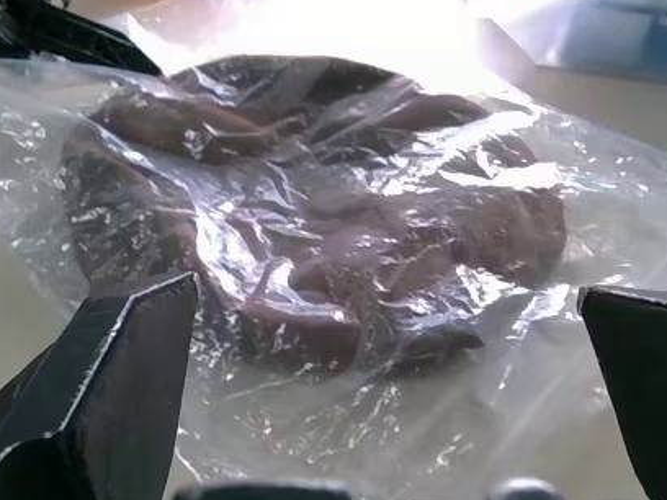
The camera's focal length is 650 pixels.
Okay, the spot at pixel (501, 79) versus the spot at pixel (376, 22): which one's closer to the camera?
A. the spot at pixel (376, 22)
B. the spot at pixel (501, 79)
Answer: B
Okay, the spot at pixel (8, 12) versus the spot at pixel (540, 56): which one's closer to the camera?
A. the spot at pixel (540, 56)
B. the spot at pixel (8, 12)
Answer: B
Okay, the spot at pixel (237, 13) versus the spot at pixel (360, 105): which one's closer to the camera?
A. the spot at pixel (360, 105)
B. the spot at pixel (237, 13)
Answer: A
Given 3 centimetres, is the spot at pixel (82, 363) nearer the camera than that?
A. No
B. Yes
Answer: A
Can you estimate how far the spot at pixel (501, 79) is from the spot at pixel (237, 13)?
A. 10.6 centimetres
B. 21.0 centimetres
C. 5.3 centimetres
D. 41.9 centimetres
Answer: B
